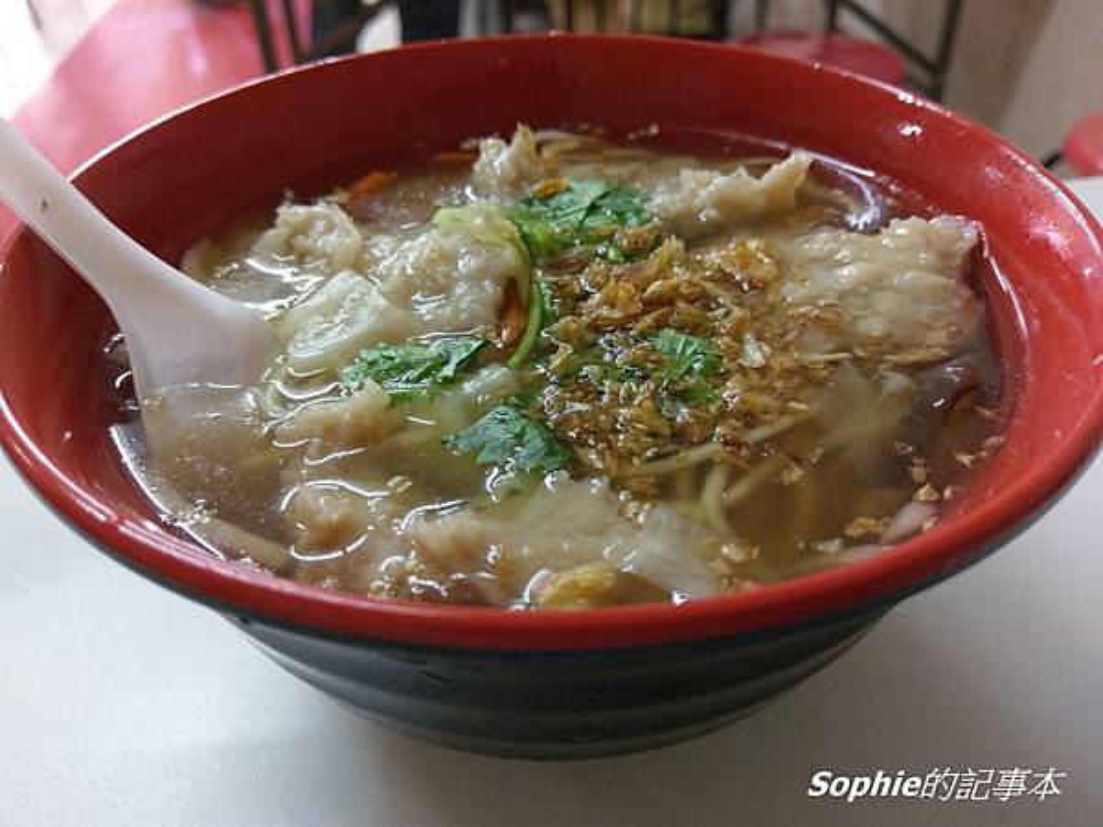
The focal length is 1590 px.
Q1. What's the length of the vector from the cilantro leaf seen at (578, 217) to pixel (636, 546) (meters)? Just the number.
A1. 0.100

Q2. Could you estimate how far the soup broth is from the camera (meters)? Just the number.
A2. 0.311

Q3. Could you check which is nearer to the camera, pixel (636, 546) or the cilantro leaf seen at (578, 217)?
A3. pixel (636, 546)

Q4. Can you tell how far the carrot piece seen at (511, 315) is from the camera (meters)? Just the number.
A4. 0.327

